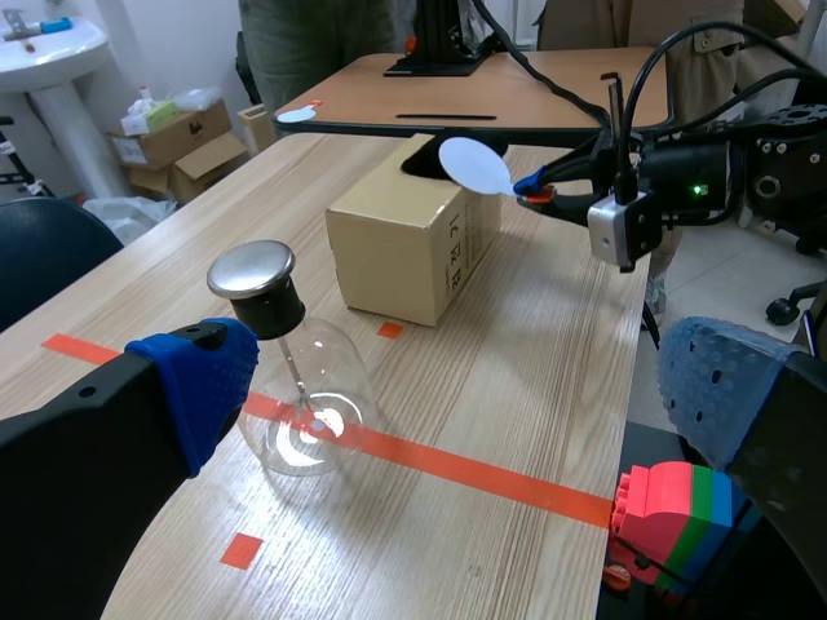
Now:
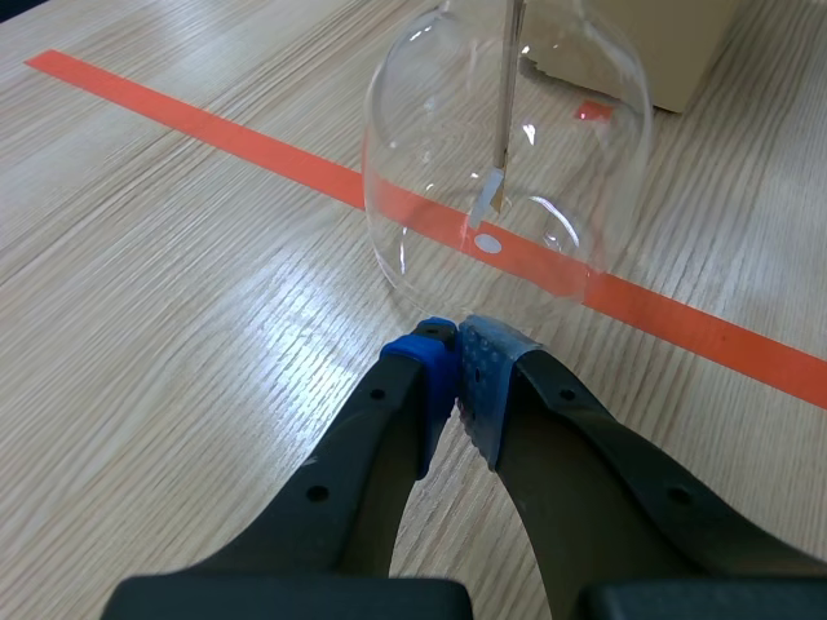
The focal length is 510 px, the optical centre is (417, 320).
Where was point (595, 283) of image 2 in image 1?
[373, 439]
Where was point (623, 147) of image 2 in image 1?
[400, 353]
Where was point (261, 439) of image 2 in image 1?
[190, 555]
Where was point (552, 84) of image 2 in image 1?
[364, 317]
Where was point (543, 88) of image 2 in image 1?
[359, 321]
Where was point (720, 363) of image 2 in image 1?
[433, 474]
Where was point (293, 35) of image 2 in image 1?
[211, 303]
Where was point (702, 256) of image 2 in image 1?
[433, 414]
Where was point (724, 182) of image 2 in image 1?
[452, 367]
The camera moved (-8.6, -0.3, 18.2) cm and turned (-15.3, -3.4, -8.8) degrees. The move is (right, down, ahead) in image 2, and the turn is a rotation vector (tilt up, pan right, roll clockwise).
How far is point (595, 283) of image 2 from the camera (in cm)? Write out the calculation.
Same point in image 1: (373, 439)
Lens distortion: small
With the camera's turn undone = (373, 439) rotated by (15.3, 3.4, 8.8) degrees = (397, 295)
Disparity in x = 397 - 595 = -198 px
Pixels from centre = 397 - 417 = -20 px
Depth = (focal length · move right - pixels from centre · move ahead) / disparity = (510 · (-8.6) - (-20) · 18.2) / (-198) = (-4386 - (-364)) / (-198) = -4022 / (-198) = 20.3 cm
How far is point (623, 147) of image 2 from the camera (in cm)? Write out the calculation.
Same point in image 1: (400, 353)
Lens distortion: small
With the camera's turn undone = (400, 353) rotated by (15.3, 3.4, 8.8) degrees = (436, 215)
Disparity in x = 436 - 623 = -187 px
Pixels from centre = 436 - 417 = 19 px
Depth = (focal length · move right - pixels from centre · move ahead) / disparity = (510 · (-8.6) - 19 · 18.2) / (-187) = (-4386 - 345.8) / (-187) = -4731.8 / (-187) = 25.3 cm
